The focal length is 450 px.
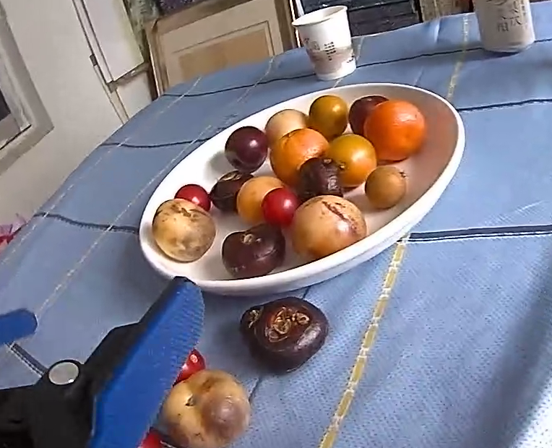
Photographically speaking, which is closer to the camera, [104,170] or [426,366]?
[426,366]

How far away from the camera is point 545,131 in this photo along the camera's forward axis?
290 mm

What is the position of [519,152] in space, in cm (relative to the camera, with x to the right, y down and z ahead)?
(17.6, -4.9, 28.7)

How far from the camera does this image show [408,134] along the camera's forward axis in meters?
0.304

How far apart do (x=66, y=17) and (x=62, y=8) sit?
3.8cm

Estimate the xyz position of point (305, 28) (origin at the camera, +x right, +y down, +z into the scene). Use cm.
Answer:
(3.0, -24.0, 51.4)

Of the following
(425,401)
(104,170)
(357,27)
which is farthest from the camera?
(357,27)

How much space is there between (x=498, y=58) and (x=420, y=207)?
305 mm

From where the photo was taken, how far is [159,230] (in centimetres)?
30.5

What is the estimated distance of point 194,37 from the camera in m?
1.496

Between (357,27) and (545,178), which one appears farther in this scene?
(357,27)

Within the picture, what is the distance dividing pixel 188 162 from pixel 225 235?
105 mm

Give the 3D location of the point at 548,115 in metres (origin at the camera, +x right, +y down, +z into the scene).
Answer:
(0.219, -0.084, 0.303)

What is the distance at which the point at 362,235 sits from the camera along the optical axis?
0.829 feet

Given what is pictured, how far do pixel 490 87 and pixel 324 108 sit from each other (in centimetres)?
16.5

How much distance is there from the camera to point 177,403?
203mm

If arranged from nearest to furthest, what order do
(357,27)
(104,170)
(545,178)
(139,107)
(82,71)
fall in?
1. (545,178)
2. (104,170)
3. (357,27)
4. (82,71)
5. (139,107)

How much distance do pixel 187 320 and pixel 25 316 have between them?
0.670 feet

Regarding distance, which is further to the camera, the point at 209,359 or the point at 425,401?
the point at 209,359

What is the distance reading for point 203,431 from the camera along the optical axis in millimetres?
193

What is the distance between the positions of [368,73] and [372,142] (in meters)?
0.250

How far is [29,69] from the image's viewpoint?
1287 millimetres

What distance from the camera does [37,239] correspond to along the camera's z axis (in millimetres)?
496
